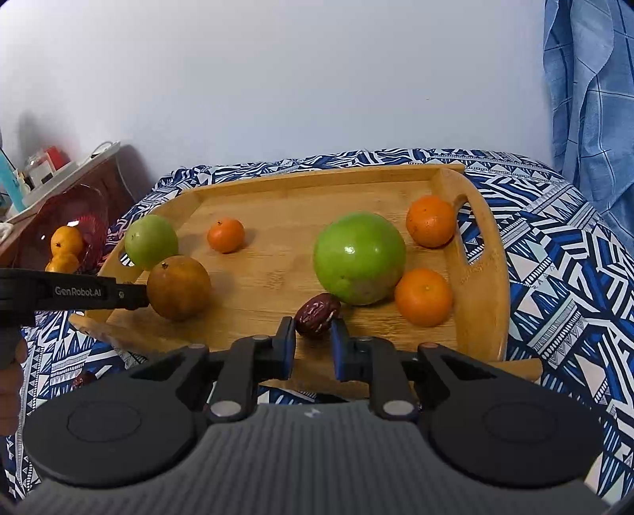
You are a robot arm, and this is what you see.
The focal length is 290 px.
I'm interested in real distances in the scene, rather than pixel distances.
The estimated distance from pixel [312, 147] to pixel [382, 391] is 21.1 inches.
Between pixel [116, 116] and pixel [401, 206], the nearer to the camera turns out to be pixel [401, 206].
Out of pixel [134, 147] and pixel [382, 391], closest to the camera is pixel [382, 391].
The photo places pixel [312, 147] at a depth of 21.5 inches.
